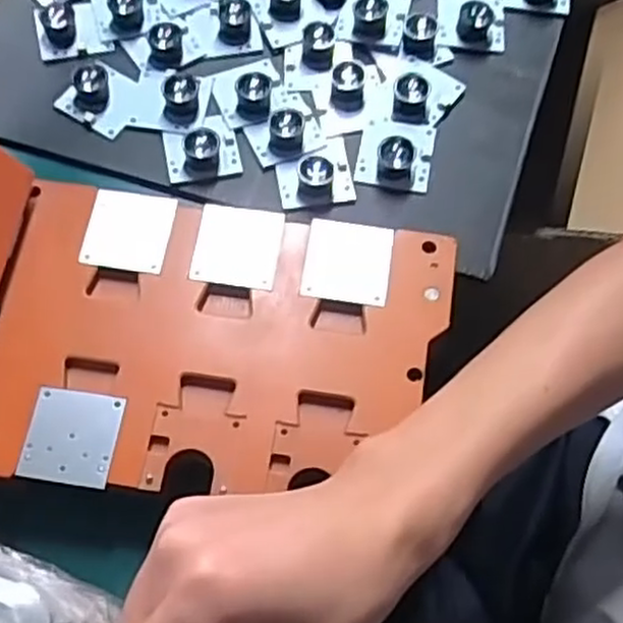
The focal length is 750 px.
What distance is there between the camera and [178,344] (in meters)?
0.384

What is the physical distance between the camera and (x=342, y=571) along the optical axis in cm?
25.7

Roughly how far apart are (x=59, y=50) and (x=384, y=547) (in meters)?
0.394

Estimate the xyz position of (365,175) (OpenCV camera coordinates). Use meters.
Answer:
(0.032, -0.079, 0.470)

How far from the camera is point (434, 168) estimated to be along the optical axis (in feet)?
1.550

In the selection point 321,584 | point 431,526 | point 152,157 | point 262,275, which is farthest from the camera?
point 152,157

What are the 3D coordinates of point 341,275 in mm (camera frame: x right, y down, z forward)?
(15, -17, 405)

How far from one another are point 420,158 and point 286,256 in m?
0.118

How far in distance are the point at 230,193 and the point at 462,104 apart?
15.9cm

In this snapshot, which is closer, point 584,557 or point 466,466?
point 466,466

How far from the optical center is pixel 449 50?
0.515 meters

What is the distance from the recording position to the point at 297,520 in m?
0.269

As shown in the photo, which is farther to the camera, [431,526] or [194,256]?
[194,256]

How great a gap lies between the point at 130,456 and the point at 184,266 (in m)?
0.108

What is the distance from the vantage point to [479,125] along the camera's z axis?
0.491 meters

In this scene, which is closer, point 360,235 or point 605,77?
point 360,235

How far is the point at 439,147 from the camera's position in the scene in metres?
0.483

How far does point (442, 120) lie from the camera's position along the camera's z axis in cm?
49.2

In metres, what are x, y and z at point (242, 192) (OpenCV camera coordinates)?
(-0.042, -0.069, 0.462)

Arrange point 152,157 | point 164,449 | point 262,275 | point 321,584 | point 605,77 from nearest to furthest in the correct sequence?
1. point 321,584
2. point 164,449
3. point 262,275
4. point 152,157
5. point 605,77

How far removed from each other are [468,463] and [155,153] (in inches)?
11.19

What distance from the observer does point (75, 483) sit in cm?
34.6

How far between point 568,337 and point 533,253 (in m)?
0.247
